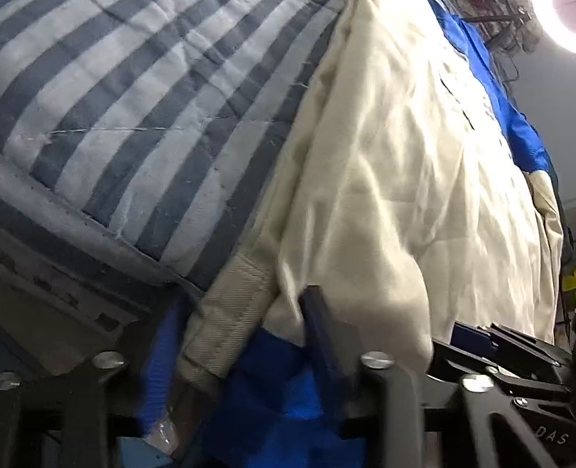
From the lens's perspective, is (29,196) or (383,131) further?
(383,131)

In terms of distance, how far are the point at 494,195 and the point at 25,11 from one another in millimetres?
425

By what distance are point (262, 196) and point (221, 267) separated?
35 millimetres

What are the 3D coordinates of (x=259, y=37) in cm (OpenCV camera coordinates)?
(-1.2, -10.1, 16.1)

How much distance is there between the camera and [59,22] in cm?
8.7

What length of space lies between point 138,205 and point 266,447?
95mm

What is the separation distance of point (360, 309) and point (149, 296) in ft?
0.251

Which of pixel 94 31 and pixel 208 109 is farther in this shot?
pixel 208 109

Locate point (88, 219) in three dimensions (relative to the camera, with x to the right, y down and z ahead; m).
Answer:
(-0.061, -0.004, 0.095)

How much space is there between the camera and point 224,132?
134 mm

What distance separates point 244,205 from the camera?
0.433 ft

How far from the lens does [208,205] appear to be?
0.122 meters

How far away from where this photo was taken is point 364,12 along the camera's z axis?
21.4 cm

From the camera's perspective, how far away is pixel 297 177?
145mm

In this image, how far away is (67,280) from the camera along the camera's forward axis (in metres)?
0.101

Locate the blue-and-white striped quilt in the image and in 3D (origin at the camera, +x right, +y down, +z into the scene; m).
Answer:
(102, 86), at (-0.062, -0.050, 0.099)

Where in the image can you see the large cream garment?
[409,165]

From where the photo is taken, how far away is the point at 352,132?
0.507 feet

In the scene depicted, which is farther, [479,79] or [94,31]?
[479,79]
